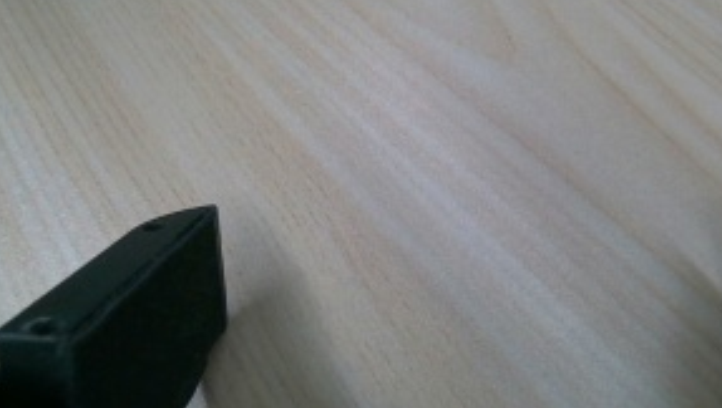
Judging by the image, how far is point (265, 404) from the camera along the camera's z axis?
9.6 cm

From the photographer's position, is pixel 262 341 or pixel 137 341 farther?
pixel 262 341

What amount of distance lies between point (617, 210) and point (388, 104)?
0.05 meters

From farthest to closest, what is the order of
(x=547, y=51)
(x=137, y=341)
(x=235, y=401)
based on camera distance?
1. (x=547, y=51)
2. (x=235, y=401)
3. (x=137, y=341)

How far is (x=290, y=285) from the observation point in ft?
0.34

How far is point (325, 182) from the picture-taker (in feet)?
0.37

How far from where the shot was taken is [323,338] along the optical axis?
100 millimetres

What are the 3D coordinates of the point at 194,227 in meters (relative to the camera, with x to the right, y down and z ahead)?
(-0.022, 0.003, 0.077)

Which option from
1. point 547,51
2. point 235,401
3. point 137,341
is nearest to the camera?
point 137,341

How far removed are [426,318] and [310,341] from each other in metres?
0.02

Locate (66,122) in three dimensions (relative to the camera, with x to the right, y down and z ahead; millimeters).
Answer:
(-64, -18, 127)

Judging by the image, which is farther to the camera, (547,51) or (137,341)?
(547,51)

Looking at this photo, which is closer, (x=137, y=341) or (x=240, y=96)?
(x=137, y=341)

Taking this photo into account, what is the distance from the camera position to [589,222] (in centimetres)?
10.4

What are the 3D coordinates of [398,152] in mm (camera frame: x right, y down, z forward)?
(8, -11, 115)

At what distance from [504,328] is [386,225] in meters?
0.03

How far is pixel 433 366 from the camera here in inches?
3.75

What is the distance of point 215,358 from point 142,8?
0.09 meters

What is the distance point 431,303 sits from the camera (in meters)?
0.10

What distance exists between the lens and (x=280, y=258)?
10.7 cm

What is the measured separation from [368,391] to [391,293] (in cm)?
1.8

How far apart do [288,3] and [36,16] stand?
0.205 ft

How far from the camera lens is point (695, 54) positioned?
118mm
